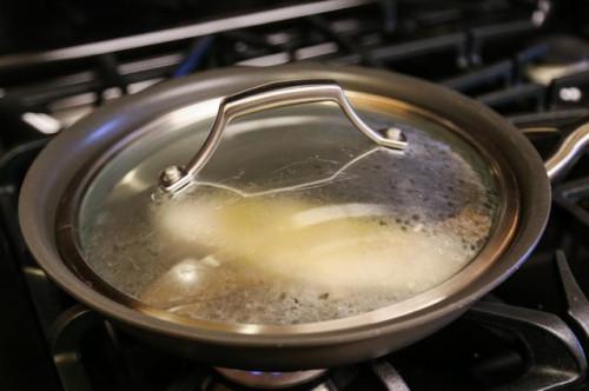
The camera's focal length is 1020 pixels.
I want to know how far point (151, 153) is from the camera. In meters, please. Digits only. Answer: 0.635
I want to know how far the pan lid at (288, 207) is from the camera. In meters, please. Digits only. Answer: 0.576
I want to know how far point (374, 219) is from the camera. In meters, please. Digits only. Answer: 0.570
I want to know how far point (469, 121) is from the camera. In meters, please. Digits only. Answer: 0.639
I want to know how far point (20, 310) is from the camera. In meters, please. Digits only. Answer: 0.652
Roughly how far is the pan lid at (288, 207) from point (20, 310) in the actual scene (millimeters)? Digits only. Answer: 198
